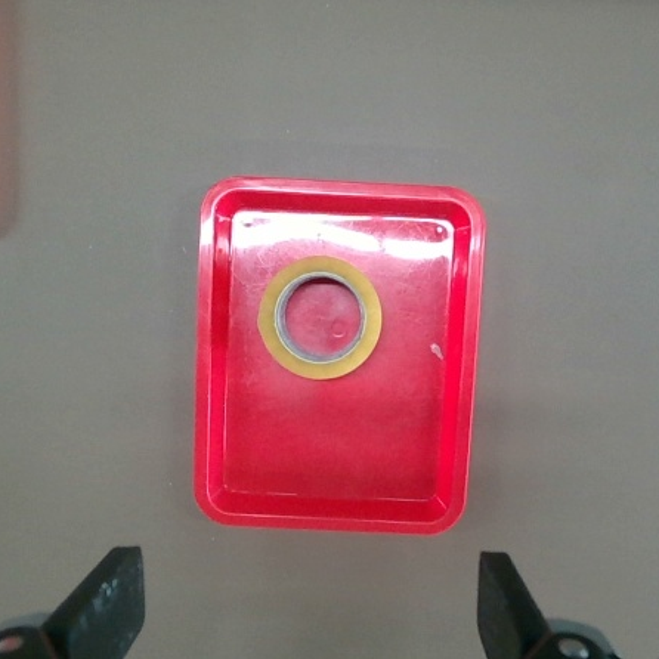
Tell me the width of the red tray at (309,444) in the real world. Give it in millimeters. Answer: Somewhere near 264 mm.
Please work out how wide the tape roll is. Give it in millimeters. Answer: 110 mm
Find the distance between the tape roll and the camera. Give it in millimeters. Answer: It's about 523 mm away.
